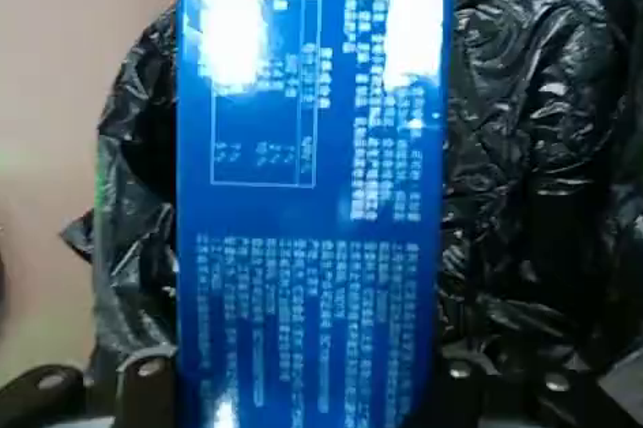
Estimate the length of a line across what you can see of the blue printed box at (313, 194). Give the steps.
True size ≈ 4.7 cm
Endpoints: (176, 194), (440, 194)
Size in pixels = 440 - 176 = 264 px
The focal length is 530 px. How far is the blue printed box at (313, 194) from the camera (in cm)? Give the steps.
Depth = focal length · true size / size in pixels = 530 · 4.7 / 264 = 9.4 cm
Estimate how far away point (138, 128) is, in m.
0.262
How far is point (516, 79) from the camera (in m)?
0.249
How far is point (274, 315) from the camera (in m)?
0.098
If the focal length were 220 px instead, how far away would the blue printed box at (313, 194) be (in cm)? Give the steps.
Depth = focal length · true size / size in pixels = 220 · 4.7 / 264 = 3.9 cm
